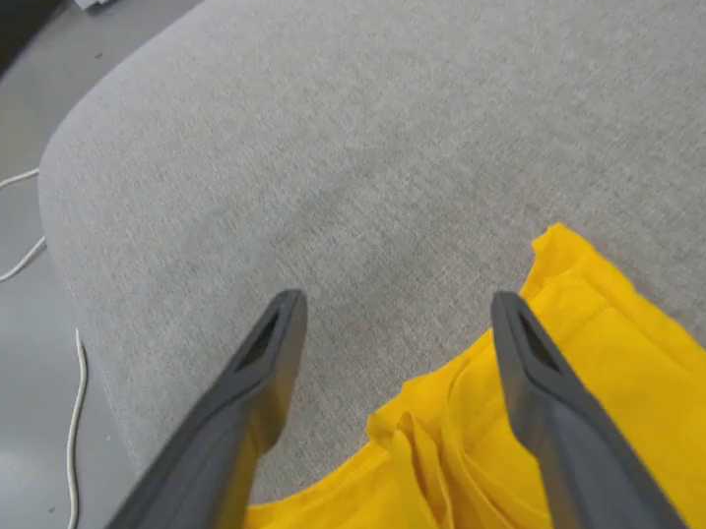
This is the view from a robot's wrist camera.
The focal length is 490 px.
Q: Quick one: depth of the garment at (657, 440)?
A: 0.131 metres
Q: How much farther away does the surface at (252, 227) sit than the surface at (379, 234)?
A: 0.036 metres
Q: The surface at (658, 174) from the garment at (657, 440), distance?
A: 0.114 metres
